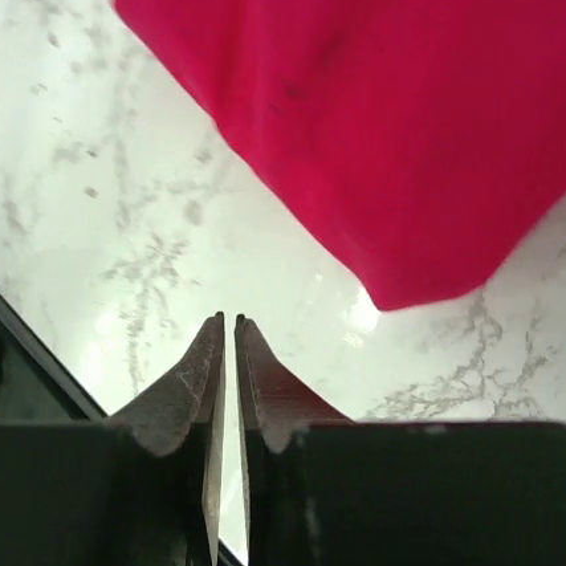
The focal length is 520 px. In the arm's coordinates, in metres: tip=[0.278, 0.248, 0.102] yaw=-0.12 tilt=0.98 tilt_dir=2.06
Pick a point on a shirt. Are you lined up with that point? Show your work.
Shirt: at (411, 98)
Where the gripper would land if it went straight down: (366, 288)
Error right in the picture ≈ 0.032 m
Error up in the picture ≈ 0.068 m
Picture right, in the arm's axes = (cos(yaw), sin(yaw)) = (cos(-0.12), sin(-0.12)) = (0.993, -0.120)
Picture up, in the arm's axes = (-sin(yaw), cos(yaw)) = (0.120, 0.993)
Move = error right * picture right + error up * picture up = 0.032 * (0.993, -0.120) + 0.068 * (0.120, 0.993) = (0.040, 0.064) m
Goal = tip + move = (0.278, 0.248) + (0.040, 0.064) = (0.318, 0.312) m
Length of the move = sqrt(0.040^2 + 0.064^2) = 0.075 m
Lined up (within 0.02 m)? 0.075 >= 0.02, so no
